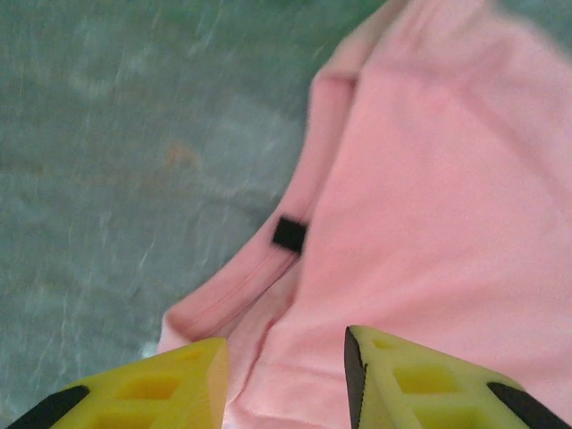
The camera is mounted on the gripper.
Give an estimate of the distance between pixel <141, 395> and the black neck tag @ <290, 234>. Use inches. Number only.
4.5
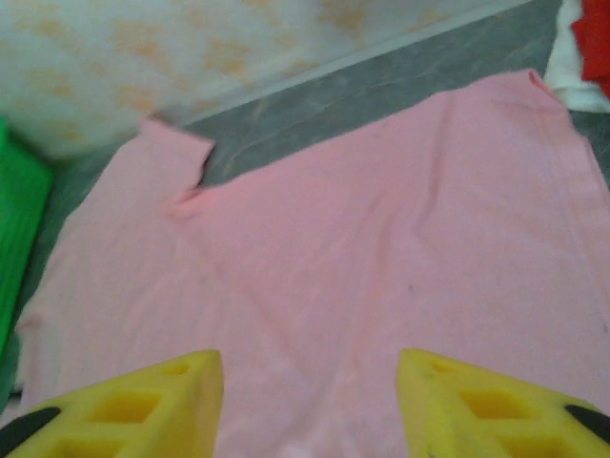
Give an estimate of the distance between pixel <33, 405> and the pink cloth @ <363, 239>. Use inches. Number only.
15.6
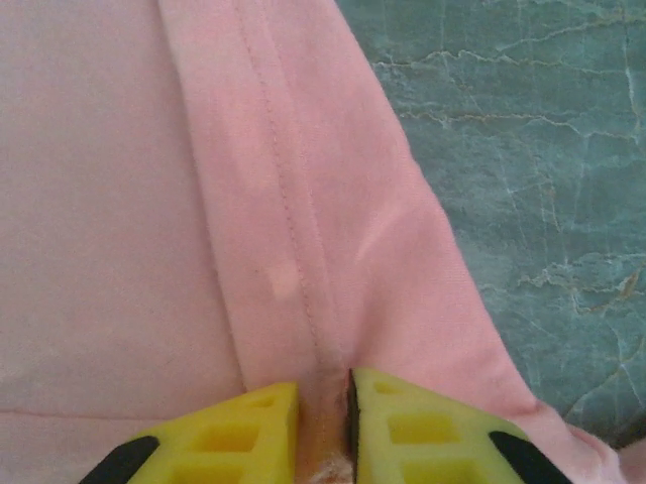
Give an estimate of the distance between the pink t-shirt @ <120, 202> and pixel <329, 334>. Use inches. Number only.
2.3
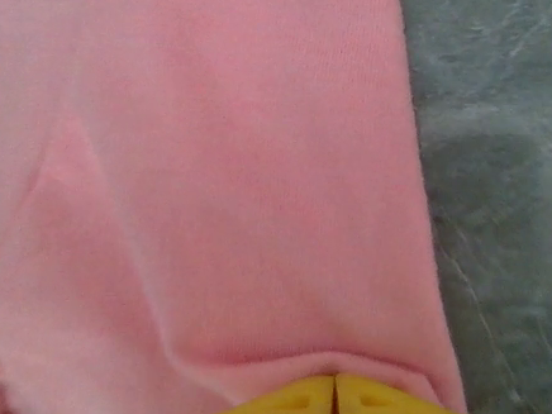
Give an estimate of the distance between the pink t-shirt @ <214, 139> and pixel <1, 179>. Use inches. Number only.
2.3
